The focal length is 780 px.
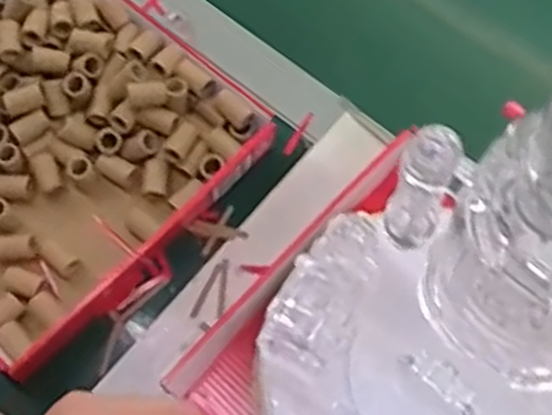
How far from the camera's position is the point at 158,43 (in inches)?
22.19

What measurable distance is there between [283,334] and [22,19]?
12.99 inches

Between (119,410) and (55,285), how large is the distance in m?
0.223

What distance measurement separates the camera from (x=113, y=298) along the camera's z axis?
0.525 m

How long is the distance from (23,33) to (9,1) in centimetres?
3.9

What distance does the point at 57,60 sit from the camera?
56.4cm

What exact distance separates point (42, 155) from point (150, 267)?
0.370ft

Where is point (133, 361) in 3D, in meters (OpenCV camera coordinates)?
(-0.094, 0.100, 0.516)

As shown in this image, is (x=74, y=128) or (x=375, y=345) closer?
(x=375, y=345)

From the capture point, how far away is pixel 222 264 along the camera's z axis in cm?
53.9

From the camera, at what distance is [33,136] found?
0.556 m

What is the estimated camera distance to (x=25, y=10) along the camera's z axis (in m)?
0.576

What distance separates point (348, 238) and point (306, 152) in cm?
15.8

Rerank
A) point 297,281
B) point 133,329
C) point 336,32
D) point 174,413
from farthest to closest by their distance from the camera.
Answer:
1. point 336,32
2. point 133,329
3. point 297,281
4. point 174,413

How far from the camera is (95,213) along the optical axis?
555 mm

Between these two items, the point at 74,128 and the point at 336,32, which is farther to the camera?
the point at 336,32

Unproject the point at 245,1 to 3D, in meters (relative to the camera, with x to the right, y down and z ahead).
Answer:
(-0.041, -0.281, 1.058)

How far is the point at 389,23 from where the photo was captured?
113.2 centimetres

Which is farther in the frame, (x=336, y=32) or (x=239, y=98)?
(x=336, y=32)

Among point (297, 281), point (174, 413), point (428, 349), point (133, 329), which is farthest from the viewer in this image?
point (133, 329)

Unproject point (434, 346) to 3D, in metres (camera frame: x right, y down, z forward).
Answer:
(0.090, 0.078, 0.454)

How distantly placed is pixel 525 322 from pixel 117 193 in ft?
1.148

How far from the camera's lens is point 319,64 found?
113.3 cm
